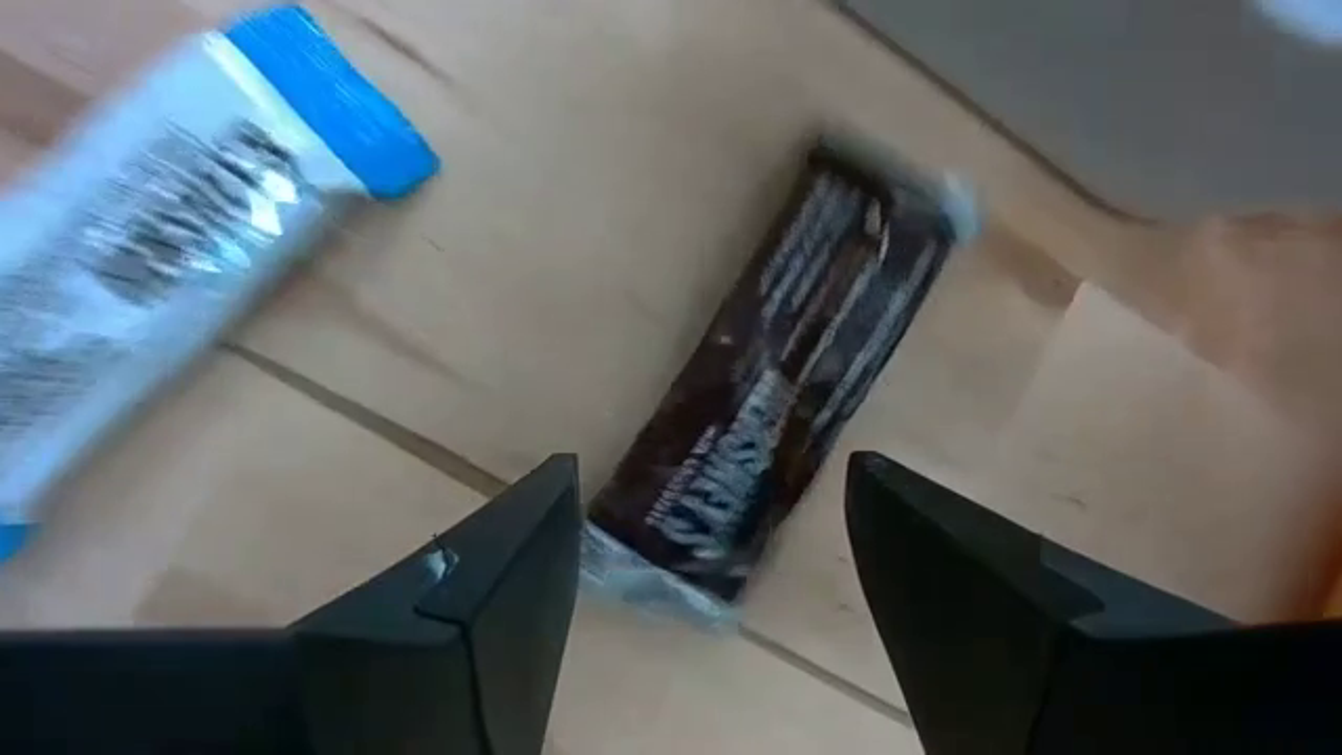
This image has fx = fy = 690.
Which way would you flick the blue-and-white bar at (177,200), right or left from the camera's view, to widen its gap to the dark brown bar at (799,378)? left
Ranking the objects by how close they appear to the image's bottom edge, closest first, does the dark brown bar at (799,378) rank above the blue-and-white bar at (177,200)? yes
If the arm carries something sideways from the dark brown bar at (799,378) to the blue-and-white bar at (177,200), which direction does it move across the picture, left or right? left
